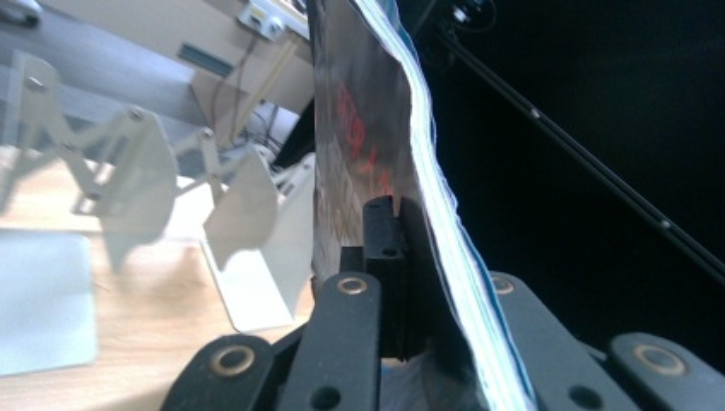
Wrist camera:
Question: How far apart are the white folding stand @ (135, 180) and the surface at (159, 41) in real space, point to point? Answer in m.
Answer: 1.30

Question: How much farther away does the surface at (578, 249) sit than the white folding stand @ (135, 180)? Answer in m.
Answer: 0.81

Question: Give me the range from the camera to the surface at (158, 59). Answer in m.
Answer: 2.02

Question: I need to know: is the surface at (159, 41) over 2 m from the camera? Reply YES or NO.
Answer: NO.

Question: What's the z-distance of the surface at (12, 233) from the camera? Answer in m.
Answer: 0.33

Question: Depth reading at the surface at (669, 208)? Answer in m.
Answer: 1.00

